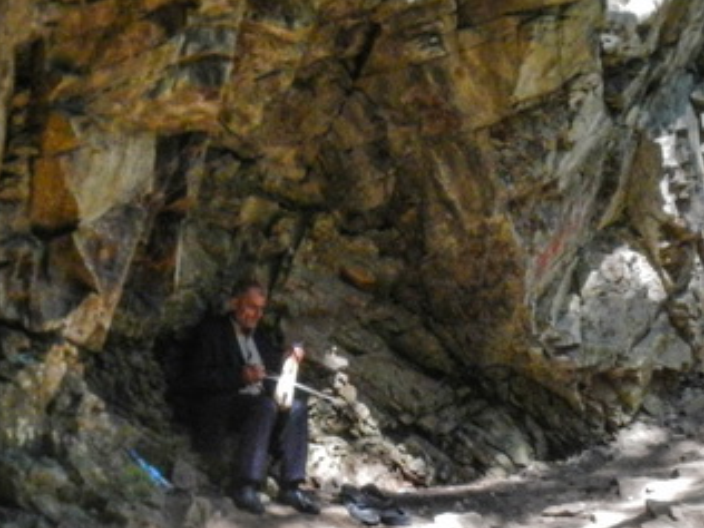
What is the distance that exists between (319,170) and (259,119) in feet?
3.95

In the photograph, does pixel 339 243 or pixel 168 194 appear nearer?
pixel 168 194

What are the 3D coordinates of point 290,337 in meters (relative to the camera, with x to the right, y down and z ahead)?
(-0.59, 0.70, 8.20)

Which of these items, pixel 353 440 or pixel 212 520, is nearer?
pixel 212 520

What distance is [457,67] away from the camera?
7.51 metres

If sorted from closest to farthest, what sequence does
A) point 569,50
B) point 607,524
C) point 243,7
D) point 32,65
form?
1. point 32,65
2. point 243,7
3. point 607,524
4. point 569,50

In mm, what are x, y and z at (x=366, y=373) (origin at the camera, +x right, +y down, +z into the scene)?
(132, 1090, 8637)

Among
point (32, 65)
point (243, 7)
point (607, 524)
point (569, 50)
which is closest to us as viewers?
point (32, 65)

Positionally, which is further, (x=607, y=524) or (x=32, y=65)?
(x=607, y=524)

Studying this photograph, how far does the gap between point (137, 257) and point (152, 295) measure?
1.33ft

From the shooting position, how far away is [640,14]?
325 inches

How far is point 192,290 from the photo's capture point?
7.58m

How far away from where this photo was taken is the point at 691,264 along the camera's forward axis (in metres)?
10.1

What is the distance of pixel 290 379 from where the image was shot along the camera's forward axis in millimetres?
7097

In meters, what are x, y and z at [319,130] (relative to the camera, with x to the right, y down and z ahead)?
(-0.31, -1.20, 7.90)

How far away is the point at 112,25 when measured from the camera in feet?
15.3

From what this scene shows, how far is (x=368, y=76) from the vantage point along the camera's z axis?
762cm

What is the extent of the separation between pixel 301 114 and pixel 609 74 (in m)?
2.95

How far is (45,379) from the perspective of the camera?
208 inches

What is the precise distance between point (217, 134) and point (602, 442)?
5.11 m

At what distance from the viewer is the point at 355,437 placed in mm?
8194

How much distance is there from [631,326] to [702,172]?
2117 millimetres

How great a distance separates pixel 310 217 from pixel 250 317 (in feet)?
4.93
